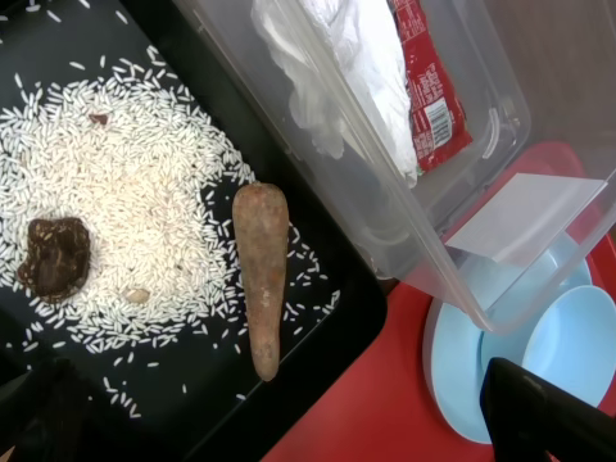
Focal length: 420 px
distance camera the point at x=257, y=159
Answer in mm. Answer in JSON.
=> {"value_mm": 243}
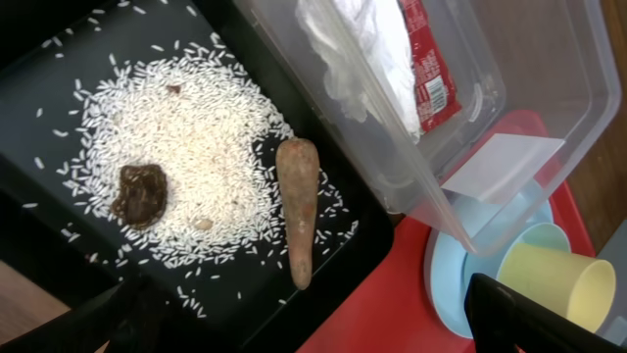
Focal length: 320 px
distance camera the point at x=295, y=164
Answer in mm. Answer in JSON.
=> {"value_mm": 227}
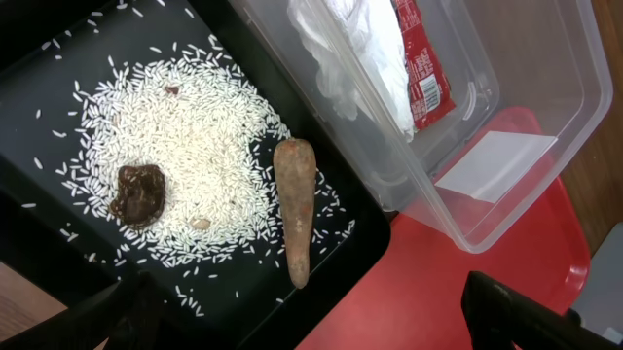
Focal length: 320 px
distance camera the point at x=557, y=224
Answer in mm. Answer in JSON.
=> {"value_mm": 404}
